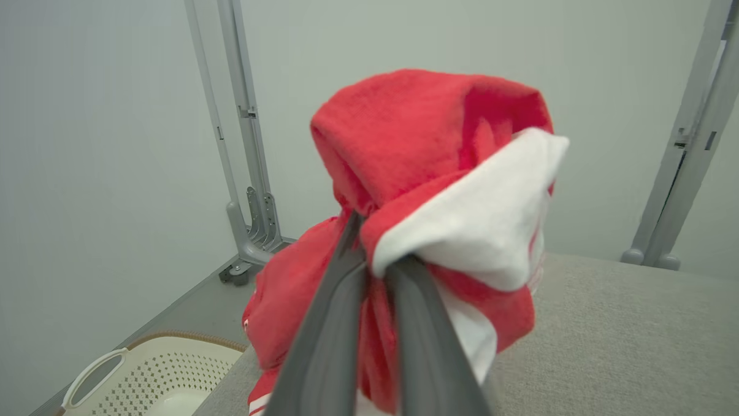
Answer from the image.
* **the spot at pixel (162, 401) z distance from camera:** 59.4 cm
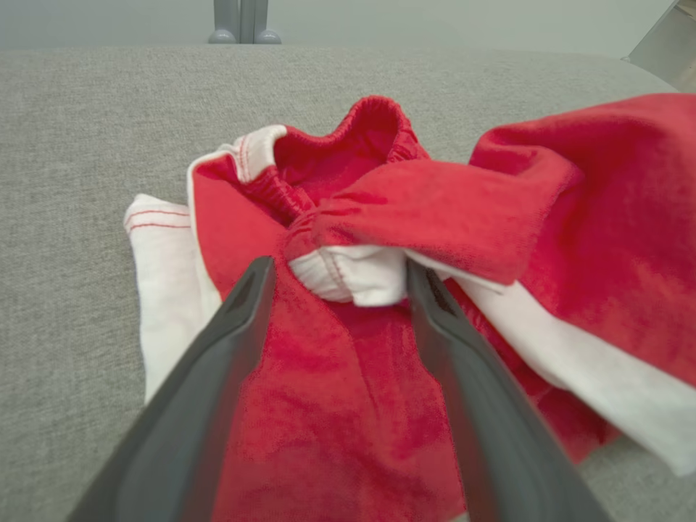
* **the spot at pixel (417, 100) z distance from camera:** 24.2 cm
